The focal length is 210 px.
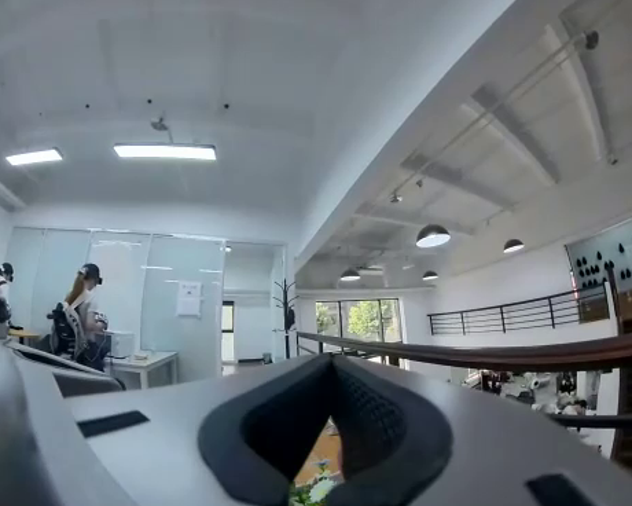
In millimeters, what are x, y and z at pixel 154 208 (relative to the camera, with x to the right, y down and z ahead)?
(-2533, -696, 2817)

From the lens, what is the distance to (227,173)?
3285mm

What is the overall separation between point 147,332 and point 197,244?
4.715 ft

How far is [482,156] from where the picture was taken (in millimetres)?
2930

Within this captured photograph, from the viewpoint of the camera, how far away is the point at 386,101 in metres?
1.183

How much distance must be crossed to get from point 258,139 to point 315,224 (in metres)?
1.583

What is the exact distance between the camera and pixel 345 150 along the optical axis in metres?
1.812

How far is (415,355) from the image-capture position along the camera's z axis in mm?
925

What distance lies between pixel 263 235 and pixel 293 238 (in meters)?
0.489

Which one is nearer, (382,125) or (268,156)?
(382,125)

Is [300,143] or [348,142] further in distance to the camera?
[300,143]

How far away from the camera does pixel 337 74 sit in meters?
2.029

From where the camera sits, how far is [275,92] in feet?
7.249

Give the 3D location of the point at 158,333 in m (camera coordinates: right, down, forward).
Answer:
(-2.172, 1.082, 2.405)

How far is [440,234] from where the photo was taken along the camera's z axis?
263.3cm

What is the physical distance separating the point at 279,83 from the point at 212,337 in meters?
3.386

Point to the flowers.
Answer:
(308,505)
